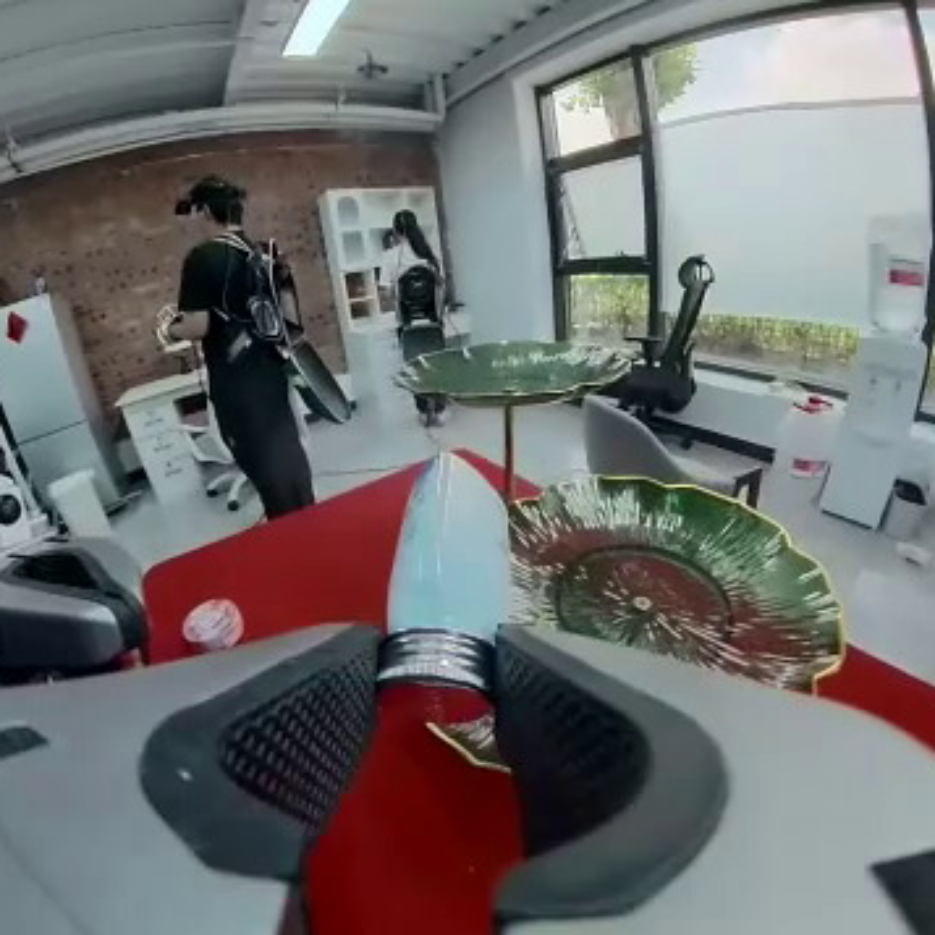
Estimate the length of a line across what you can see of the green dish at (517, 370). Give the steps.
True size ≈ 16.4 cm
Opposite edges: (399, 373), (624, 373)
Size in pixels = 624 - 399 = 225 px
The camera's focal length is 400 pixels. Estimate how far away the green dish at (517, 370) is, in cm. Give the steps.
Distance from the camera = focal length · true size / size in pixels = 400 · 16.4 / 225 = 29.2 cm
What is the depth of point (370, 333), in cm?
304.8
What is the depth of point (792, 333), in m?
1.898
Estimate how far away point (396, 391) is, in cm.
329.6
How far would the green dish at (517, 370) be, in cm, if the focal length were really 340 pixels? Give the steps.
Distance from the camera = focal length · true size / size in pixels = 340 · 16.4 / 225 = 24.8 cm
